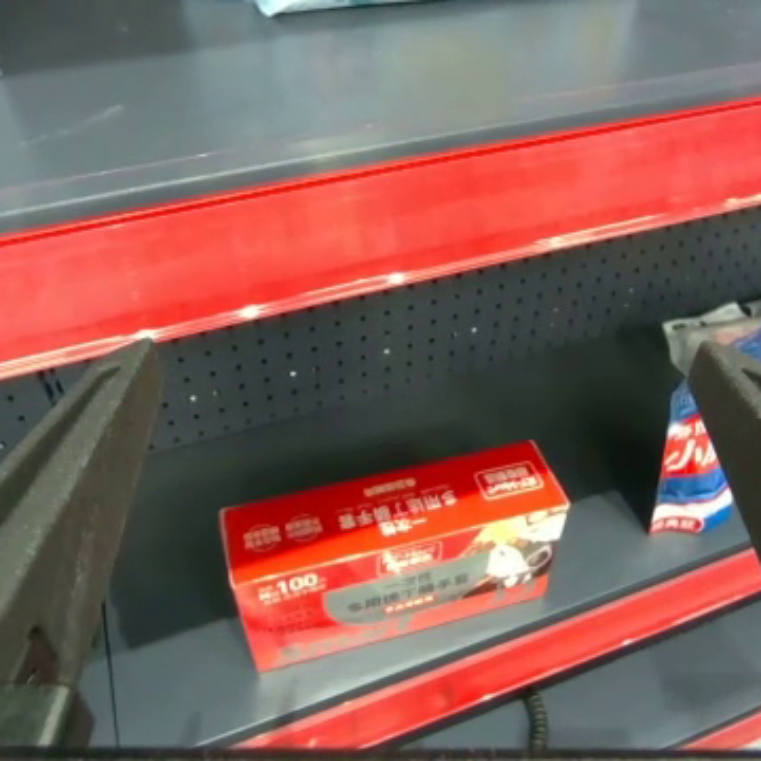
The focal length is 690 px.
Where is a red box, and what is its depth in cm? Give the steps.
Pixel: (396, 554)
Edges: (233, 593), (567, 517)
Size in pixels = sqrt((567 - 233)^2 + (593 - 517)^2) = 343 px
True size ≈ 23.5 cm
Distance from the camera = focal length * true size / size in pixels = 690 * 23.5 / 343 = 47.3 cm
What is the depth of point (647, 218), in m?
0.25
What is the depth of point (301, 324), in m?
0.65
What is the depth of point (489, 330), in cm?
73.8
